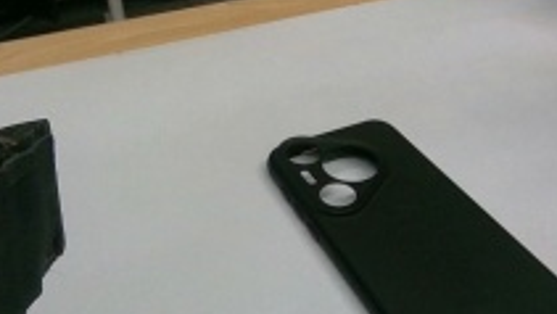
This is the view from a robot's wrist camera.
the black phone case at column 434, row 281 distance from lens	237 millimetres
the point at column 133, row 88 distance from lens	373 millimetres
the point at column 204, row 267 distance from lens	256 millimetres
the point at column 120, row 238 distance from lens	270 millimetres
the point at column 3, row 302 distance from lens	76 millimetres
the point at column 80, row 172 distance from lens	307 millimetres
